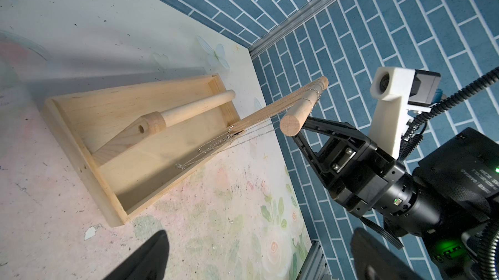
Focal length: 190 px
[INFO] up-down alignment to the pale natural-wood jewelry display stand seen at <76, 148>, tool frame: down 0.023 metres
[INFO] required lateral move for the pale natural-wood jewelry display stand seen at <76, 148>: left
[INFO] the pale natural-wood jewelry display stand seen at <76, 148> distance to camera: 0.201 metres
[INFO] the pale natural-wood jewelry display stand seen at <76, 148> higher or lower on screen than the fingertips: higher
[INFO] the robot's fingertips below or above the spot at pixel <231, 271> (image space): above
